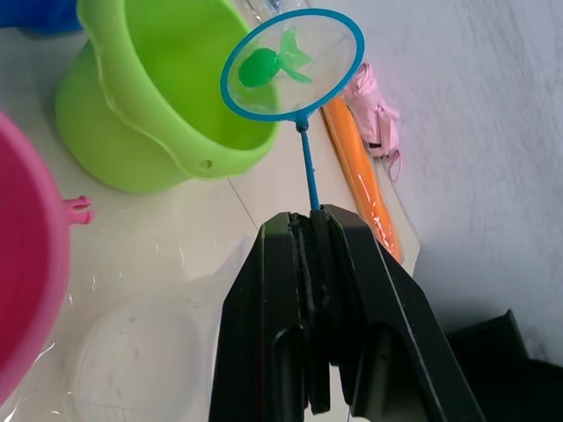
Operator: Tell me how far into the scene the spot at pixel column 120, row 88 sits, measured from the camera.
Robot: 0.154 meters.
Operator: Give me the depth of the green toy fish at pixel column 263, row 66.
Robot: 0.189 meters.
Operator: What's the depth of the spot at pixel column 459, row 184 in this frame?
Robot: 0.698 meters.
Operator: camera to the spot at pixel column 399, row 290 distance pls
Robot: 0.061 meters.
